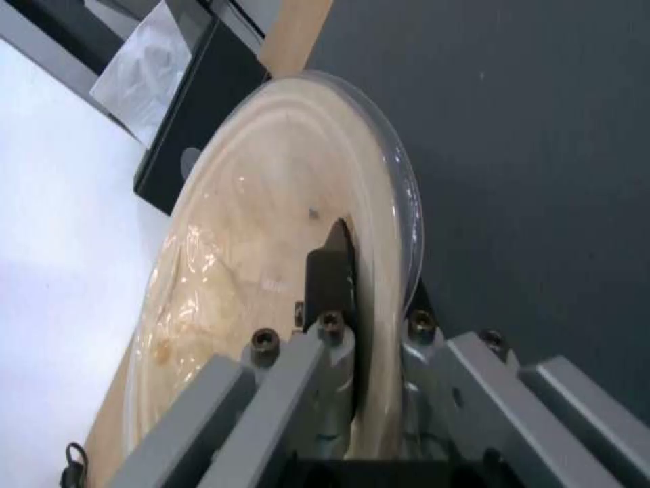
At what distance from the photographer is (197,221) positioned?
20.4 centimetres

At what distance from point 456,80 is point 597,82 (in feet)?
0.227

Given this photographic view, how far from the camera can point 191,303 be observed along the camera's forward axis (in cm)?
19.6

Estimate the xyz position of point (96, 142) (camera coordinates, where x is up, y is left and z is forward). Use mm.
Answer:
(122, 363, 522)

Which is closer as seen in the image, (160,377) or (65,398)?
(160,377)

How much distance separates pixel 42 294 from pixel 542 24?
68.0 centimetres

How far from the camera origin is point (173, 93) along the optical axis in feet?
1.448

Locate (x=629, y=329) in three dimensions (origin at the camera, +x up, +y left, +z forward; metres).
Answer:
(-0.018, -0.088, 0.094)

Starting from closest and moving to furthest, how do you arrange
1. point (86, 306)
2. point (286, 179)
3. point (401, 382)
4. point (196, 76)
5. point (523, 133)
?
point (401, 382)
point (523, 133)
point (286, 179)
point (196, 76)
point (86, 306)

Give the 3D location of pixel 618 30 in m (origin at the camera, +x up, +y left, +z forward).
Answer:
(0.061, -0.113, 0.125)

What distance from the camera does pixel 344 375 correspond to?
96 mm

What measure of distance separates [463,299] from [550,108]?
0.069 meters

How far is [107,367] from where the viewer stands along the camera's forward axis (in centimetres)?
58.7

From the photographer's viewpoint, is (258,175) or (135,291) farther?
(135,291)

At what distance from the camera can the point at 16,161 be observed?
481 mm

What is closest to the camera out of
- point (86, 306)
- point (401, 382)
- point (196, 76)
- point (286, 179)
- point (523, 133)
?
point (401, 382)

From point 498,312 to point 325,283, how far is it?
6.6 cm

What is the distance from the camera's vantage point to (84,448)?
0.578 metres

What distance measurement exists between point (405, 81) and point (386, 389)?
0.538 feet

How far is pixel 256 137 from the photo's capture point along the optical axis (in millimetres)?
178

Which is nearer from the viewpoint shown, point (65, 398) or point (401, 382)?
point (401, 382)

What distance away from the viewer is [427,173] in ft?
0.570

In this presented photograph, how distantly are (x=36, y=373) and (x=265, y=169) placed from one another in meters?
0.601
